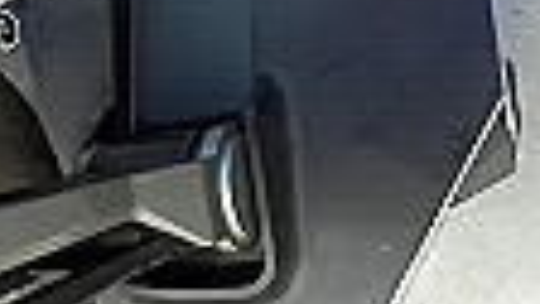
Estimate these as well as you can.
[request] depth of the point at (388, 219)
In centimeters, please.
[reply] 40.4 centimeters
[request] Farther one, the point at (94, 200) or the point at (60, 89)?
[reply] the point at (60, 89)
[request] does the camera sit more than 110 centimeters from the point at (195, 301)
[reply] no
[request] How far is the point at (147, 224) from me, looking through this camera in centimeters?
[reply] 32.0 centimeters
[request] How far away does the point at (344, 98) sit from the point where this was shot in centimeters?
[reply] 41.7 centimeters
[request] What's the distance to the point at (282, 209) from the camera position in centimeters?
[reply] 43.2 centimeters
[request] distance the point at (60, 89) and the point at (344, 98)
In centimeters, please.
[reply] 36.6 centimeters
